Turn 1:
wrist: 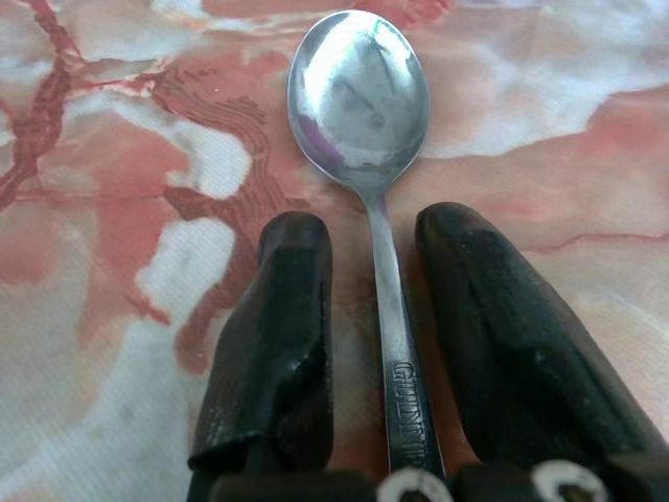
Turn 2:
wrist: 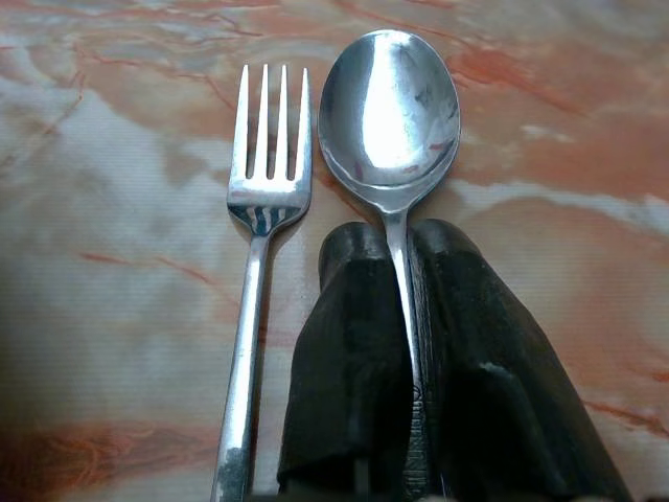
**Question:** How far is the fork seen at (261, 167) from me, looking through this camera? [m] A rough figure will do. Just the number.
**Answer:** 0.13

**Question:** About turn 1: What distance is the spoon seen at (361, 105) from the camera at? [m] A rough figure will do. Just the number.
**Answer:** 0.12

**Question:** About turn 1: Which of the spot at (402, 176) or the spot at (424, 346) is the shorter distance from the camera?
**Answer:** spot at (424, 346)

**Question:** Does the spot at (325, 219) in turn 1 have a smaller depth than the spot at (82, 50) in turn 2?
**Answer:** yes

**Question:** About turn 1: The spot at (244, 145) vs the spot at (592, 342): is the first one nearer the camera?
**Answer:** no

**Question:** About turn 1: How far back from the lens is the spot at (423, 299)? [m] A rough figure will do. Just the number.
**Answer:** 0.10

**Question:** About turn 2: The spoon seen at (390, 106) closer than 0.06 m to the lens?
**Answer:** no

